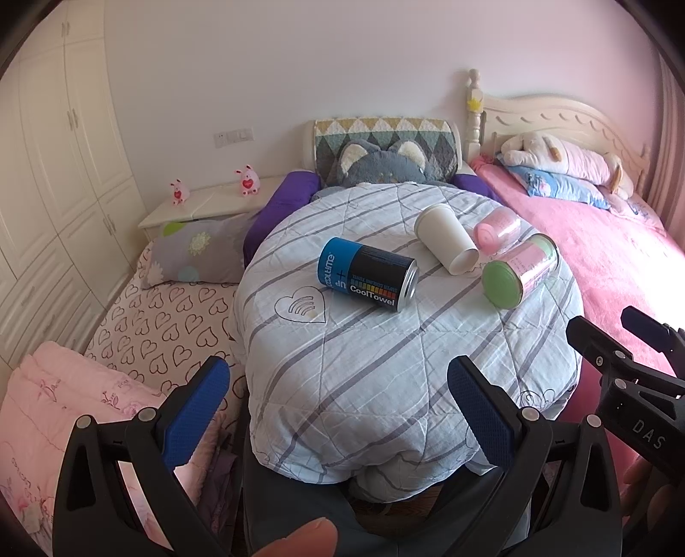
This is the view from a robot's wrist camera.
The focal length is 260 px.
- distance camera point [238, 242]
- around 1.030 metres
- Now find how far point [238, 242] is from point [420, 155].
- around 0.856 metres
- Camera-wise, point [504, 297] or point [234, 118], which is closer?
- point [504, 297]
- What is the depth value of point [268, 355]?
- around 0.290 metres
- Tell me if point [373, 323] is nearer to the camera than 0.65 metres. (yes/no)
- yes
